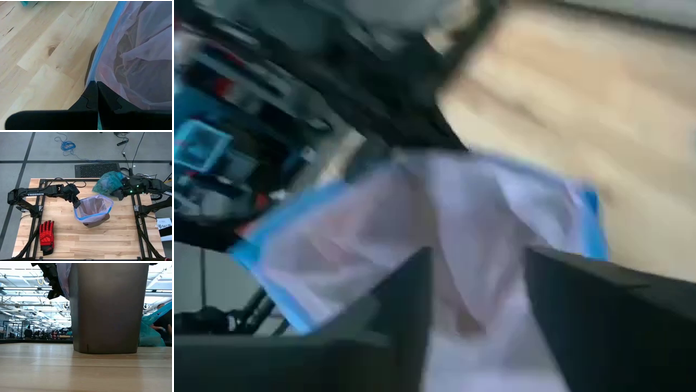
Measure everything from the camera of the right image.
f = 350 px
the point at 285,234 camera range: 33.1 cm
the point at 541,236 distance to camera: 23.0 cm
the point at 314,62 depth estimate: 29.7 cm
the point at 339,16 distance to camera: 27.2 cm
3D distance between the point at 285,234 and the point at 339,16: 19.5 cm
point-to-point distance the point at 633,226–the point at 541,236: 24.6 cm
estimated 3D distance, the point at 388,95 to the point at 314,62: 7.0 cm
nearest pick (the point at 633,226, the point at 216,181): the point at 633,226
